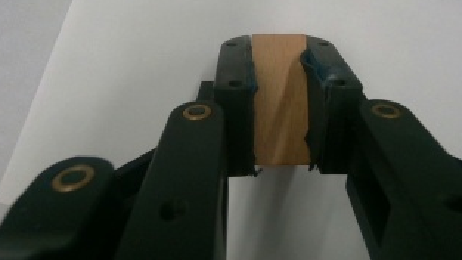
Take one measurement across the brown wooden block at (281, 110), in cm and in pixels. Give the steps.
True size ≈ 3.8 cm
Opposite edges: (280, 34), (282, 164)
Size in pixels = √((282 − 280)² + (164 − 34)²) = 130 px
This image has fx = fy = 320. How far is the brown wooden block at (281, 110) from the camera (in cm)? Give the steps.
Distance from the camera = focal length × true size / size in pixels = 320 × 3.8 / 130 = 9.4 cm
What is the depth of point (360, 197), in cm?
7.3
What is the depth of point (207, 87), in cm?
9.5
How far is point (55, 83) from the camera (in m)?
0.107
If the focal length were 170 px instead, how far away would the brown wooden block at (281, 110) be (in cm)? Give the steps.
Distance from the camera = focal length × true size / size in pixels = 170 × 3.8 / 130 = 5.0 cm
